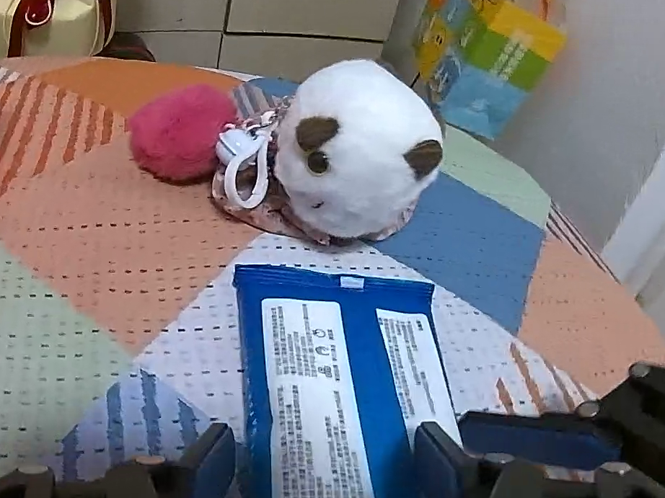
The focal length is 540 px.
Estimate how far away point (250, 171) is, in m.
0.23
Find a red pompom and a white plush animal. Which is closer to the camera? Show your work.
Red pompom: at (175, 130), depth ≈ 24.5 cm
White plush animal: at (359, 140), depth ≈ 19.5 cm
Compare the depths: 19.5 < 24.5
Closer to the camera: white plush animal
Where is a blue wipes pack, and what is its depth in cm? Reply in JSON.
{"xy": [343, 374], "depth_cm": 17.9}
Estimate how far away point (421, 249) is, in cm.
27.2
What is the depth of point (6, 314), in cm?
18.4
